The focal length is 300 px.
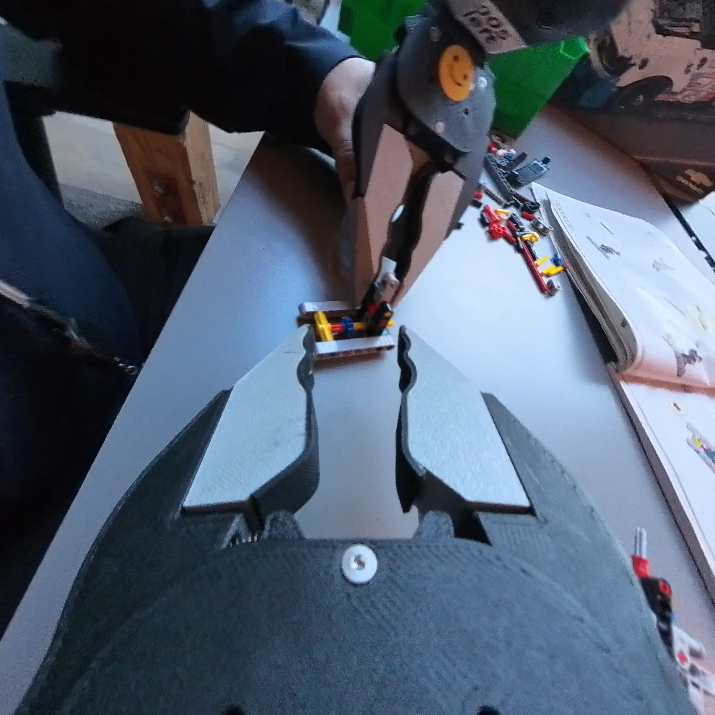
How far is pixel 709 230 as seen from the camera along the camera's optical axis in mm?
466

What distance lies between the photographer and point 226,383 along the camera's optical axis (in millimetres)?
166

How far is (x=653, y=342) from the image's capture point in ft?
0.792

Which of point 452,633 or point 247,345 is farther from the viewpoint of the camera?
point 247,345

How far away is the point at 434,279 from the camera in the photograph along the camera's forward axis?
25.2 centimetres

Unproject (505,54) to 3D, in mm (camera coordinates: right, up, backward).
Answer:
(179, 367, -363)

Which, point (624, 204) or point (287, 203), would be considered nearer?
point (287, 203)

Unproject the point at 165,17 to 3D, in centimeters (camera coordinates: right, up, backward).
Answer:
(-13.4, 23.8, -21.0)

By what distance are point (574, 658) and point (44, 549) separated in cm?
25.7

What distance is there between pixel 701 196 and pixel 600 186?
9.41 inches

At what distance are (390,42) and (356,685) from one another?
1.830 ft

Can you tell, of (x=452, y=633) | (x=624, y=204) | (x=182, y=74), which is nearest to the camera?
(x=452, y=633)

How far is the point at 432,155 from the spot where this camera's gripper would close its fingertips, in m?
0.134

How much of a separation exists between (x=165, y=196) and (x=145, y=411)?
109.4 cm

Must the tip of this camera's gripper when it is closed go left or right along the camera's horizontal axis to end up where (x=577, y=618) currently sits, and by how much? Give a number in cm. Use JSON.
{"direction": "right", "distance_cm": 3.3}

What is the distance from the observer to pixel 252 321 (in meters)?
0.189

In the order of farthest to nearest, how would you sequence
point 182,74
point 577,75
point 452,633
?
1. point 577,75
2. point 182,74
3. point 452,633

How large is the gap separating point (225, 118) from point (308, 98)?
85mm

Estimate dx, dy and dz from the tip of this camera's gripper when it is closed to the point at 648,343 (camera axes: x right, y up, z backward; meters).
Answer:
(0.232, -0.003, -0.086)

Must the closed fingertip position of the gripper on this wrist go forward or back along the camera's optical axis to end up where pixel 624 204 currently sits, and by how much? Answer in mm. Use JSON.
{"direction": "forward", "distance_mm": 276}

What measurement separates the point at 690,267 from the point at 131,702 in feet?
1.841

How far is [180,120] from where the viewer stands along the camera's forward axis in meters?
0.280

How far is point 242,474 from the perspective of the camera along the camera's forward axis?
0.224 feet

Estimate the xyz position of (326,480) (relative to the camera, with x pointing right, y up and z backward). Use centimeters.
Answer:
(-1.6, -6.4, -15.5)

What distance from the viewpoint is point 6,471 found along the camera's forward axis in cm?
15.7

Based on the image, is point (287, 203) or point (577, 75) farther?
point (577, 75)

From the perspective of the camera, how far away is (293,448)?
0.074 m
